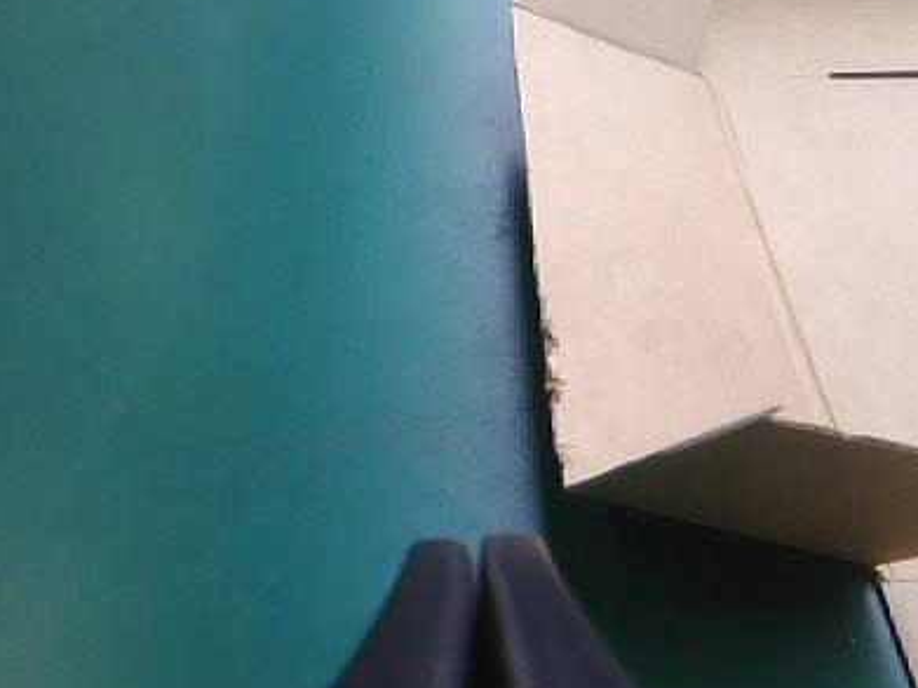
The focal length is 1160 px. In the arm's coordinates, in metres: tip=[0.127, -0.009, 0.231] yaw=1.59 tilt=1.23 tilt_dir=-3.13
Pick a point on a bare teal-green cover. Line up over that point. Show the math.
Bare teal-green cover: at (127, 329)
Spot straight below the gripper: below the image
Offset right in the image ≈ -0.116 m
Offset up in the image ≈ 0.242 m
Image right, in the arm's axes = (cos(yaw), sin(yaw)) = (cos(1.59), sin(1.59)) = (-0.019, 1.000)
Image up, in the arm's axes = (-sin(yaw), cos(yaw)) = (-1.000, -0.019)
Move = offset right × image right + offset up × image up = -0.116 × (-0.019, 1.000) + 0.242 × (-1.000, -0.019) = (-0.240, -0.121) m
Target = tip + move = (0.127, -0.009) + (-0.240, -0.121) = (-0.113, -0.130) m
Distance to move = √((-0.240)² + (-0.121)²) = 0.269 m
Lined up to begin with (within 0.02 m)? 0.269 ≥ 0.02, so no
